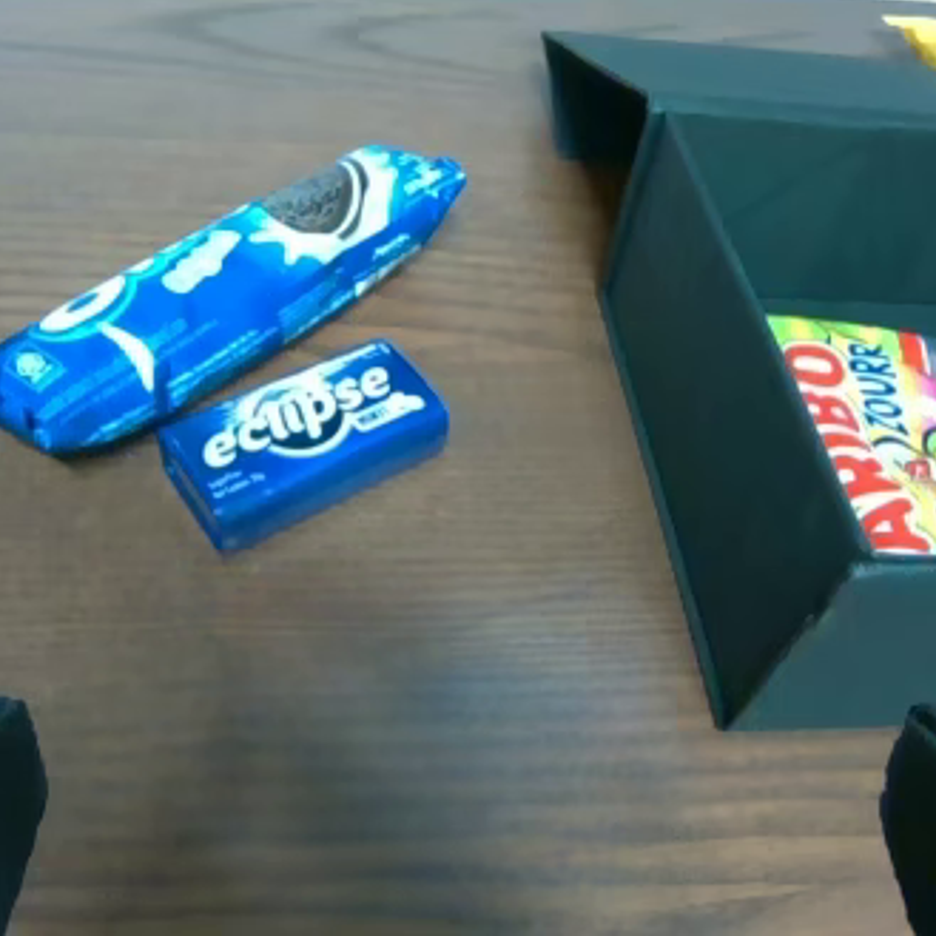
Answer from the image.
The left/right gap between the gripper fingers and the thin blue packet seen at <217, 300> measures 7.1 cm to the left.
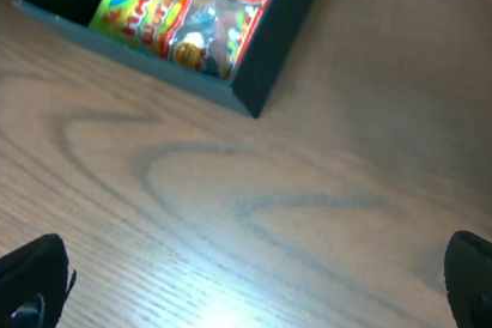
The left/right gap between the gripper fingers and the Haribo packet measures 6.0 cm to the left.
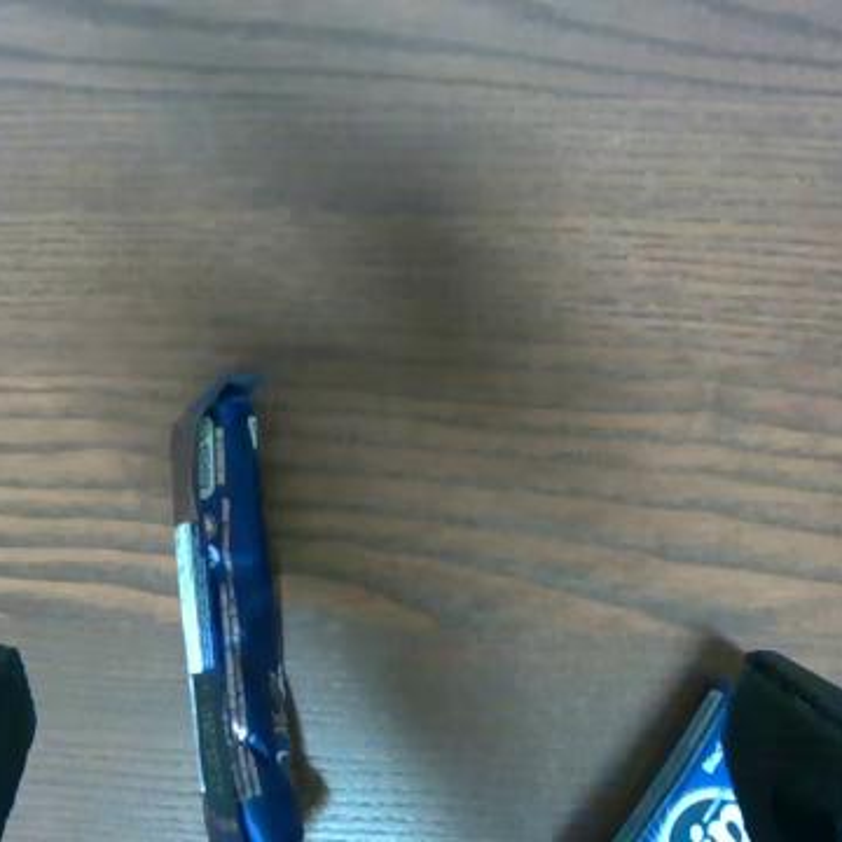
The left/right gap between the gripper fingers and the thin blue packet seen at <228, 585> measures 3.9 cm to the left.
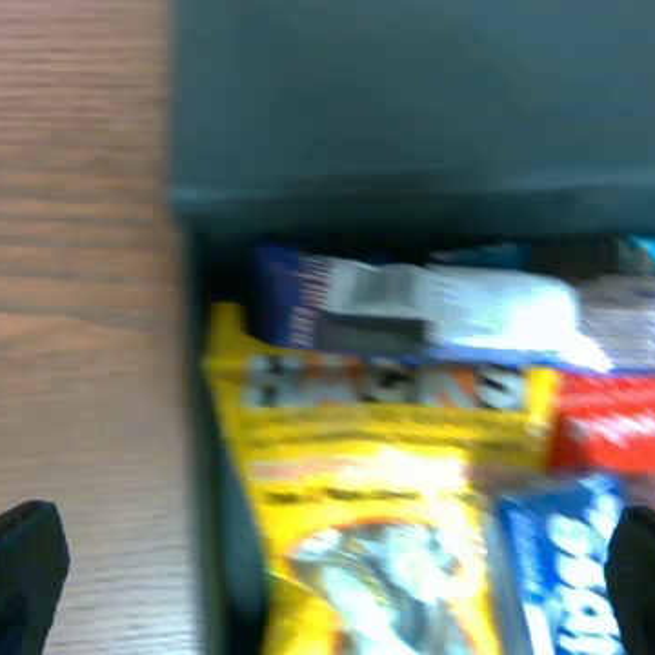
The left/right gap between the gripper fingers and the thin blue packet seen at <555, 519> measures 6.1 cm to the right.
